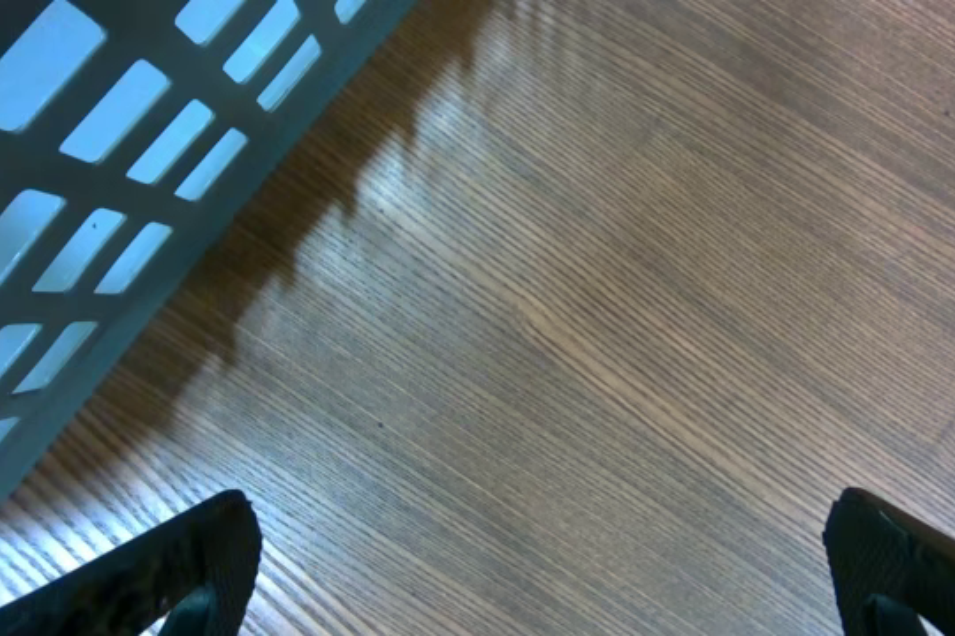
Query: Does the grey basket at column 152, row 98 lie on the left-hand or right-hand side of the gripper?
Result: Left.
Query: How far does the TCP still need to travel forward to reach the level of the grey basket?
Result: Approximately 0.077 m.
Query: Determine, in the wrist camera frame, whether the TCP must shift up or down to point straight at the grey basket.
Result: Up.
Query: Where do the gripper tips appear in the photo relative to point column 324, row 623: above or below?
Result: Above.
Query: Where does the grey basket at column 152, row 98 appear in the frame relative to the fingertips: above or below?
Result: Above.
